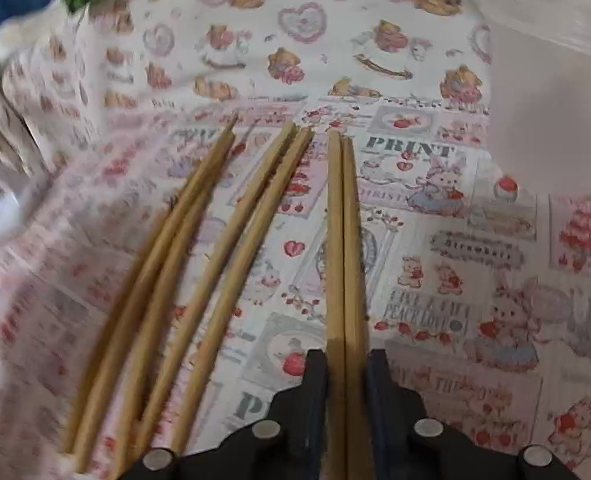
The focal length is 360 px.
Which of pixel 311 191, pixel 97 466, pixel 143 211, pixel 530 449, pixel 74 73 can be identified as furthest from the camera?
pixel 74 73

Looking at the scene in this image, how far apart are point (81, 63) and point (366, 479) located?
0.433m

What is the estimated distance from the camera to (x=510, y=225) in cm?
14.9

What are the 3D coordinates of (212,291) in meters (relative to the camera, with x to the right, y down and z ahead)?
(-0.041, 0.024, 0.171)

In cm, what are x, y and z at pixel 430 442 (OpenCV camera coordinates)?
(2.9, 4.5, 6.6)

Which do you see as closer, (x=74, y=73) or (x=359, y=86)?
(x=359, y=86)

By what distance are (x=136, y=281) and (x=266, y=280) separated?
7.8 cm

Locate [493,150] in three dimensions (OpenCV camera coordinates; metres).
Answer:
(0.110, -0.053, 0.176)

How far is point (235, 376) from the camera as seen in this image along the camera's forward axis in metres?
0.140

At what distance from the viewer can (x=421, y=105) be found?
0.739 ft

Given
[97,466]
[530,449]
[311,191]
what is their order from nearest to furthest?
[530,449] < [97,466] < [311,191]

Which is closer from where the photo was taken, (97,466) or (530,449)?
(530,449)

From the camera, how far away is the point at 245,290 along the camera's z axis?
0.166 meters

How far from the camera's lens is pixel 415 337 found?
5.10 inches

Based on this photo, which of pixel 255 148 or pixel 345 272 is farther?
pixel 255 148

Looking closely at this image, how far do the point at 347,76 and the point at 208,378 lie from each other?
21.9cm

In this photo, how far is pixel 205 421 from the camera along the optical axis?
0.130 metres

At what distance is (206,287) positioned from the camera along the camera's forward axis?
0.170 m

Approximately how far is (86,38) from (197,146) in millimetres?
197

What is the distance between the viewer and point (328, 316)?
0.470 ft

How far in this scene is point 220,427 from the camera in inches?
4.99

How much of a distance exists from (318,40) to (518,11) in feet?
0.504

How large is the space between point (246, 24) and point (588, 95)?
0.748 feet
